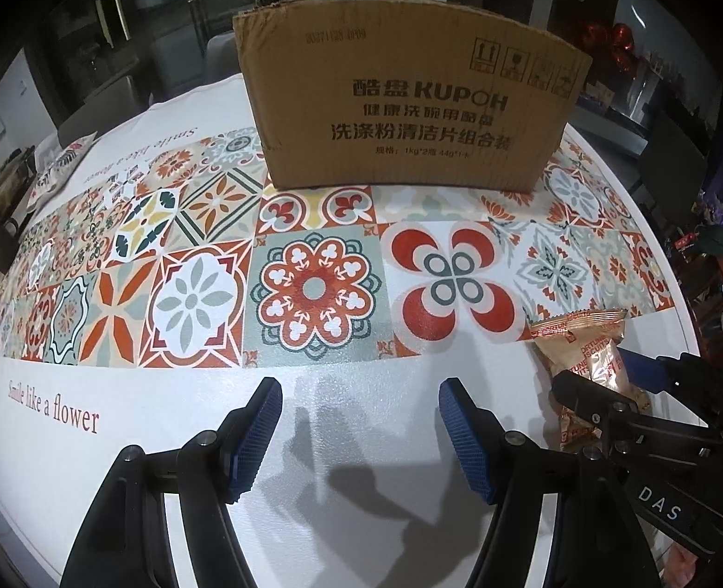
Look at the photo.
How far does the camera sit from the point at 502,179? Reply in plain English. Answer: It's about 0.209m away.
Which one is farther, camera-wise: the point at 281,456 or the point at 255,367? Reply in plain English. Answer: The point at 255,367 is farther.
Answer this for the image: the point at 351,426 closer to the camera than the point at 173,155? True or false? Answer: True.
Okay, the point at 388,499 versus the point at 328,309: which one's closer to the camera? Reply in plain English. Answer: I'd say the point at 388,499.
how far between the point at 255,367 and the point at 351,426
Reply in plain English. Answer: roughly 0.065m
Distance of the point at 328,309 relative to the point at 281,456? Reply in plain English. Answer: I get 0.090m.
